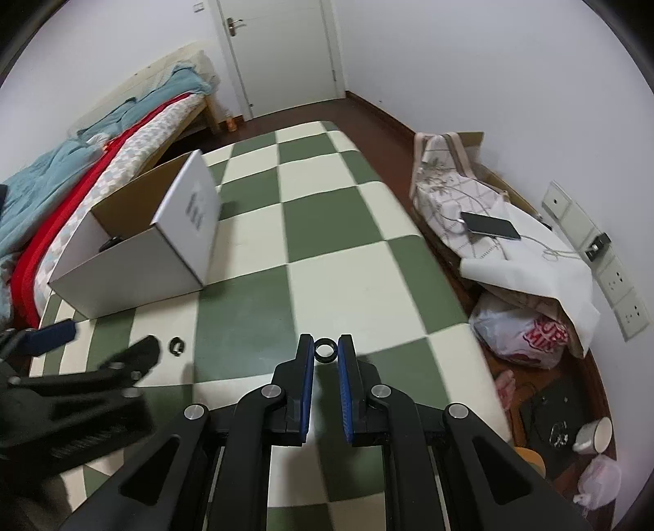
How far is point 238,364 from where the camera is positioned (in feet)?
0.463

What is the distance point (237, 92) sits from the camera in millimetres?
1588

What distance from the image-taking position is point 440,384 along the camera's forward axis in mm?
117

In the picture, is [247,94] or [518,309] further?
[247,94]

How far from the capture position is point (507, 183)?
1.909 feet

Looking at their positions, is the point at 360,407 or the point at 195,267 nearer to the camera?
the point at 360,407

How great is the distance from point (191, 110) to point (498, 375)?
6.058 feet

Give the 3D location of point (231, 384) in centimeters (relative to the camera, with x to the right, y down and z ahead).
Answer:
(-5.6, 6.4, 13.4)

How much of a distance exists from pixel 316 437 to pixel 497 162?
0.855 metres

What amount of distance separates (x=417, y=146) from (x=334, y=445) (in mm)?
669

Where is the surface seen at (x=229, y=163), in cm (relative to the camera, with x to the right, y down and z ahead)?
(-13.7, -16.3, 31.3)

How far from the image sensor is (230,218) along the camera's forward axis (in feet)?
0.751

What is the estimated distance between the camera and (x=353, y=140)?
1.236 meters

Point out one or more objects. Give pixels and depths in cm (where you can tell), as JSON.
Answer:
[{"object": "cup", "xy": [593, 435]}, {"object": "checkered table", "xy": [327, 229], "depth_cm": 19.8}, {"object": "small black ring", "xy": [325, 350]}]

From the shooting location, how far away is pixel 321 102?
6.005ft

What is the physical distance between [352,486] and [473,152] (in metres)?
0.797

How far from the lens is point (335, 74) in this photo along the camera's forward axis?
1.632m

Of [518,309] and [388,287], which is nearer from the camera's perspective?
[388,287]
